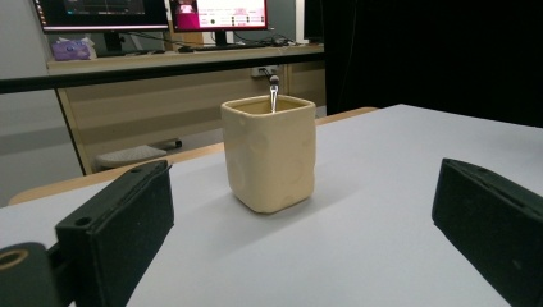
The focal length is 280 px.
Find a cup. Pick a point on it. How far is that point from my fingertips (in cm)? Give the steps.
Where the fingertips would meet: pixel (297, 169), depth ≈ 11.2 cm
Cup: pixel (270, 137), depth ≈ 25.5 cm
Ahead = object depth - fingertip depth = 25.5 - 11.2 = 14.3 cm
Right of the fingertips ≈ -1.1 cm
Down from the fingertips ≈ -2.1 cm
Straight-line distance = sqrt(ahead^2 + right^2 + down^2) = sqrt(14.3^2 + (-1.1)^2 + (-2.1)^2) = 14.5 cm
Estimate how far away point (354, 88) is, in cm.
159.5
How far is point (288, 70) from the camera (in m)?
1.727
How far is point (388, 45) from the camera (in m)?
1.418
